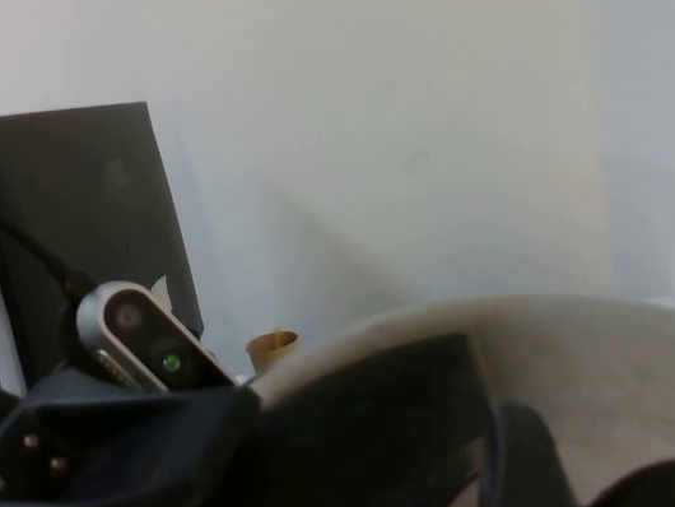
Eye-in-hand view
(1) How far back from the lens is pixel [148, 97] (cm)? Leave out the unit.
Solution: 123.9
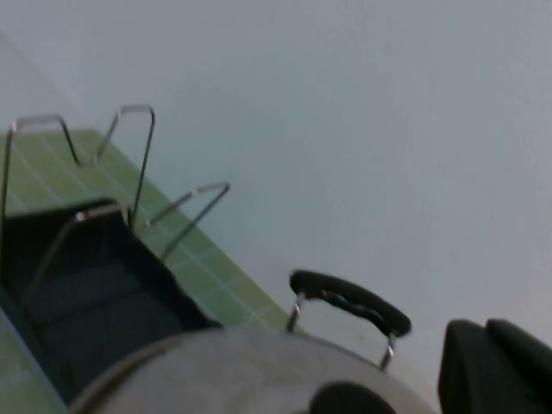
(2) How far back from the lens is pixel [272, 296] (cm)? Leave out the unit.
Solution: 57.6
